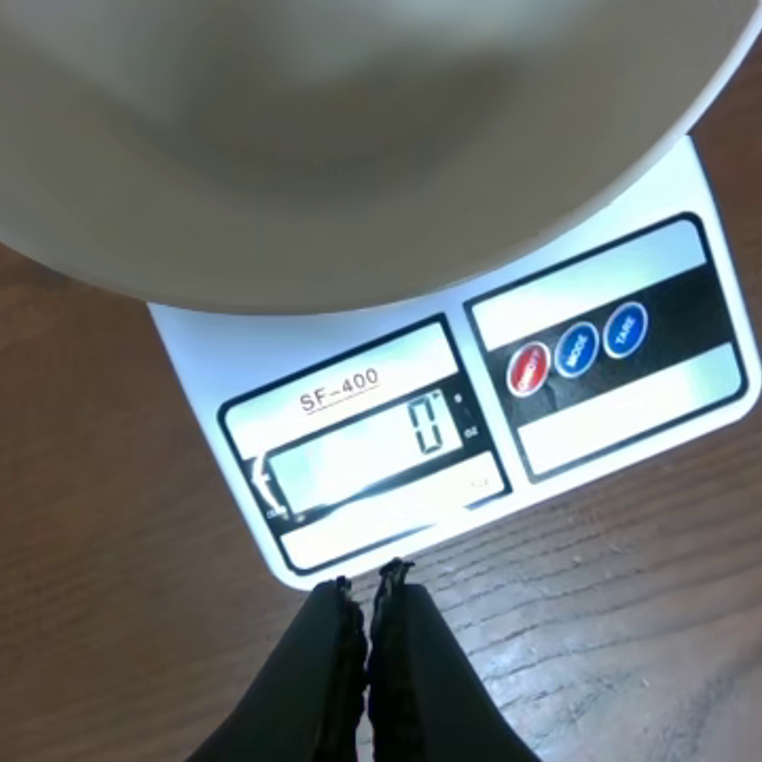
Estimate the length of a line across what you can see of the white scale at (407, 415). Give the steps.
Actual size ~ 15.0 cm
Edges: (214, 452), (739, 287)
Apparent size = sqrt((739 - 214)**2 + (452 - 287)**2) = 550 px
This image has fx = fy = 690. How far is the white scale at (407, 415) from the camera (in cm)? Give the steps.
Depth = focal length * actual size / apparent size = 690 * 15.0 / 550 = 18.8 cm
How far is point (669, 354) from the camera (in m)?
0.19
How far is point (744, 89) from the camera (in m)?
0.20
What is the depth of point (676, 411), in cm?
19.3
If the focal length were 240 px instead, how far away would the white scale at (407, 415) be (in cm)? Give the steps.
Depth = focal length * actual size / apparent size = 240 * 15.0 / 550 = 6.5 cm
